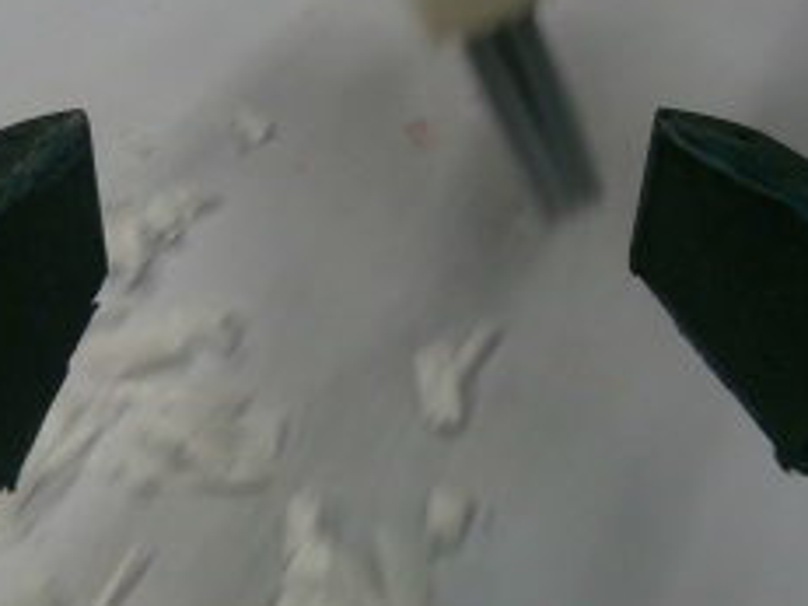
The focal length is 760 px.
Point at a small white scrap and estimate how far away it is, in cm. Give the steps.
Pixel: (449, 362)
Edge pixels: (414, 357), (469, 381)
Span in the image = √((469 − 414)² + (381 − 357)²) = 60 px
Physical span ≈ 1.6 cm
Depth = focal length × physical span ÷ span in the image = 760 × 1.6 ÷ 60 = 20.3 cm
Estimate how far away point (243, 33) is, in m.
0.342
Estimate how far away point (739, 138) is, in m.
0.093
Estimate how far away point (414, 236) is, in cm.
24.5
